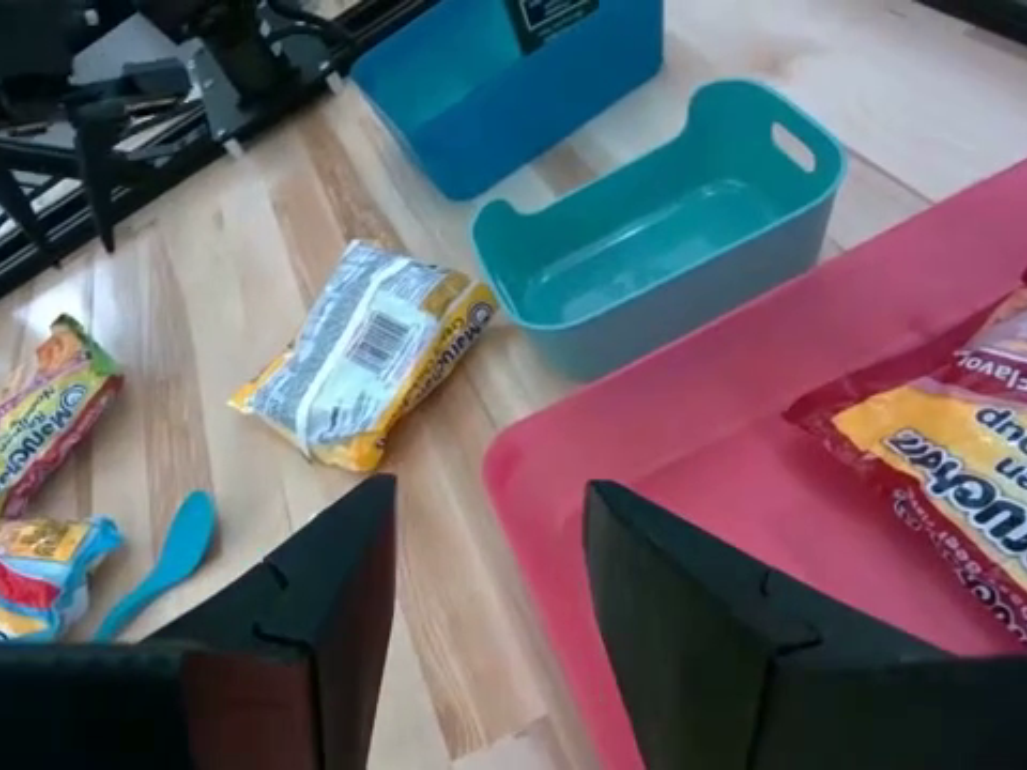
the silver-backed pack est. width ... 12.1 centimetres
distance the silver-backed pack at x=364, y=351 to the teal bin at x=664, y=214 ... 17.8 centimetres
